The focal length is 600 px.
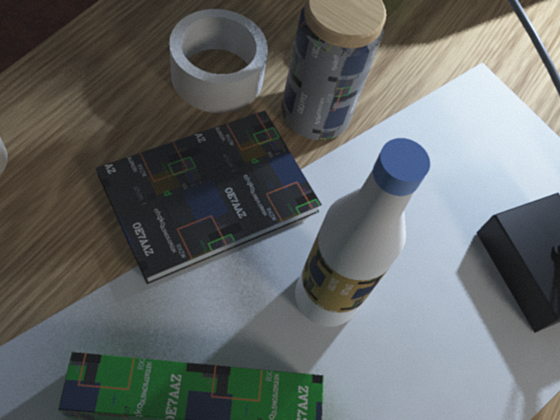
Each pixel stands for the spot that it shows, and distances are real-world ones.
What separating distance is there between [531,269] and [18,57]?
1.371 meters

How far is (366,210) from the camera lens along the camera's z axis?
380 millimetres

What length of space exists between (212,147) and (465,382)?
320 millimetres

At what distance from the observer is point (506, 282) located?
0.573m

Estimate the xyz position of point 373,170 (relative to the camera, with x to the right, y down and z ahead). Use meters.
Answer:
(0.056, -0.024, 0.356)

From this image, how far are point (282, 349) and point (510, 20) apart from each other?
519mm

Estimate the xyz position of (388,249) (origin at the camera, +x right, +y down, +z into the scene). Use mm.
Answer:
(74, 27, 404)

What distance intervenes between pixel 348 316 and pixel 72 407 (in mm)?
229

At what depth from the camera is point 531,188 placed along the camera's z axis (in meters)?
0.633

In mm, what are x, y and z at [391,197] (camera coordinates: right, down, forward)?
(66, -7, 357)

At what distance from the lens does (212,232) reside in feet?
1.789

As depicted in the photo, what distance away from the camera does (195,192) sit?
1.846 ft

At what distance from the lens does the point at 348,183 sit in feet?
1.989

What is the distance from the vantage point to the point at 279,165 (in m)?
0.588

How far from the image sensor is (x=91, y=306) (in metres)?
0.516

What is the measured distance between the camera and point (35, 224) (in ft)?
1.787

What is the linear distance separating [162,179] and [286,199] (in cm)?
11.7
